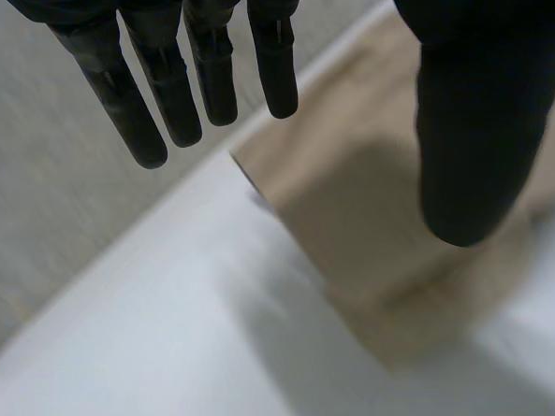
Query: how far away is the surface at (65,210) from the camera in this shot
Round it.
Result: 53 centimetres
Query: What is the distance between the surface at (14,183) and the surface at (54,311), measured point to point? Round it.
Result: 18 centimetres
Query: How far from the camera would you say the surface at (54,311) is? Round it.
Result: 50 centimetres
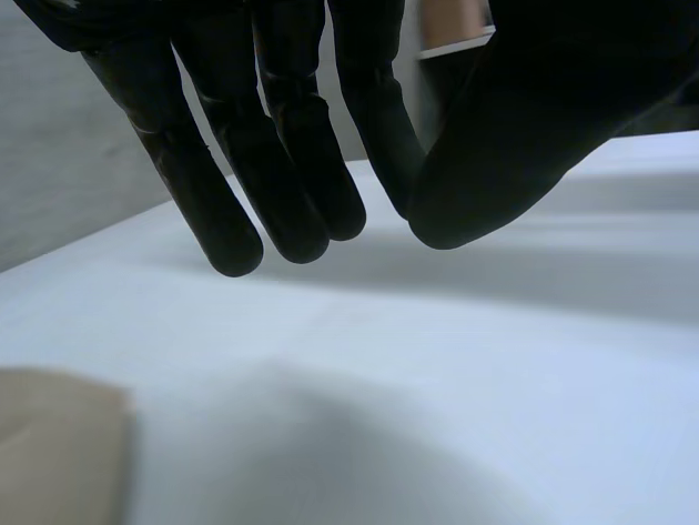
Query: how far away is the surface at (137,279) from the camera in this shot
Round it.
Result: 43 centimetres
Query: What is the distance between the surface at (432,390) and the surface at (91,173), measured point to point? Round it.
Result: 68 centimetres
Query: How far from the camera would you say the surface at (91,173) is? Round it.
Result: 68 centimetres
